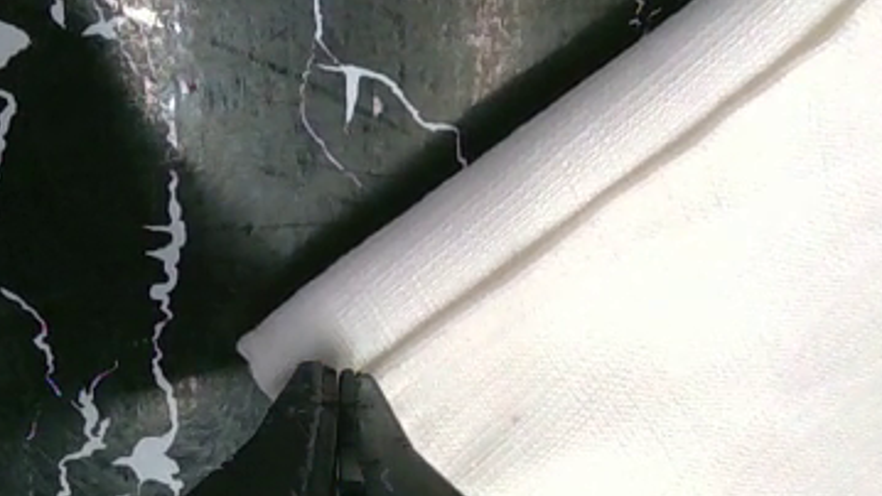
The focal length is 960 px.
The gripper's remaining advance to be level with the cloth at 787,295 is 1.4 inches.
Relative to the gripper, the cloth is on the right.
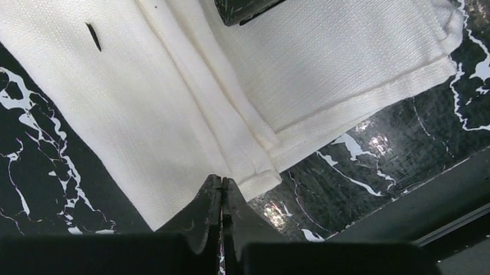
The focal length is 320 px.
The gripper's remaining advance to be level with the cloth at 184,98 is 1.3 inches.
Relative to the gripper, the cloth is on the left.
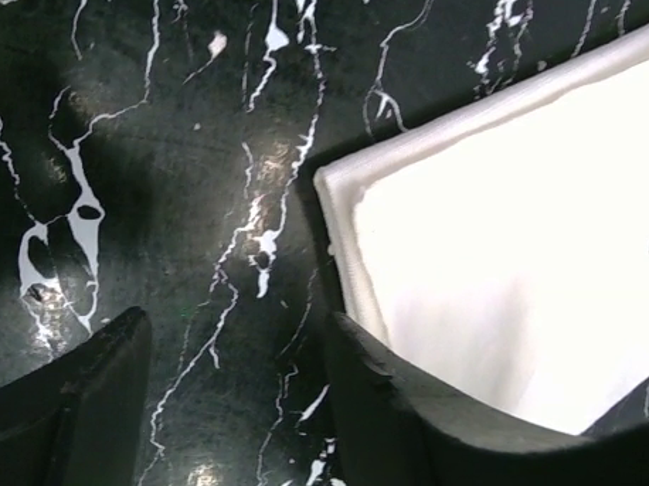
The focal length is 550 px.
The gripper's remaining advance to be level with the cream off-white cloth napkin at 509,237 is 3.6 inches.
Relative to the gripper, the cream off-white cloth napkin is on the right.
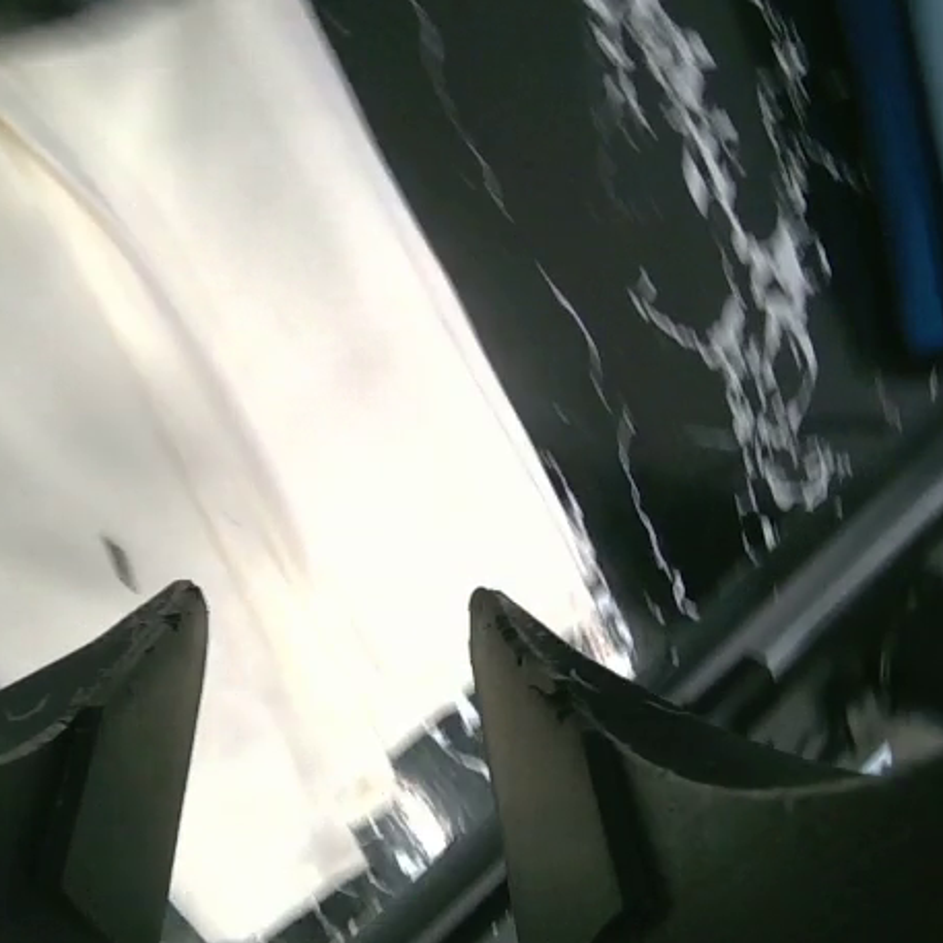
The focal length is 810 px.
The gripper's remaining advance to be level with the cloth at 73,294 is 3.3 inches.
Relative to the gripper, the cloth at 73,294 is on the left.
